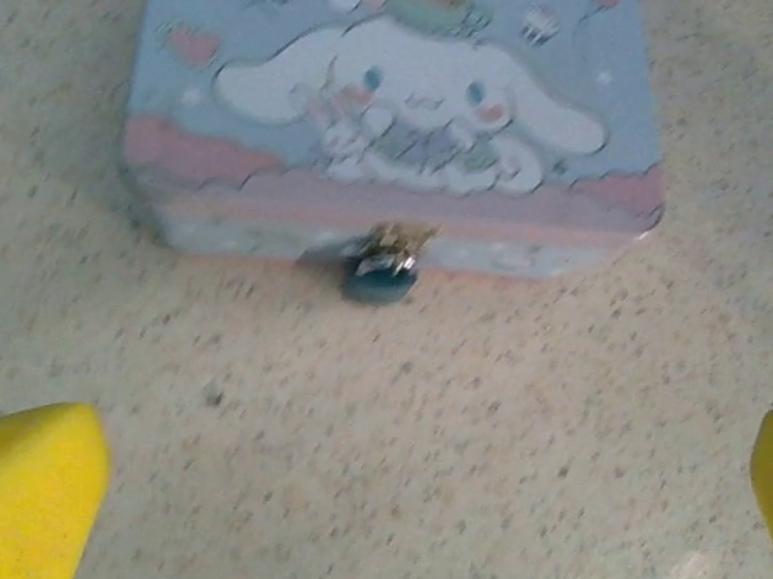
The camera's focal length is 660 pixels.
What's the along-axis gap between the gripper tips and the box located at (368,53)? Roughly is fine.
6 inches
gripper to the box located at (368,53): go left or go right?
left
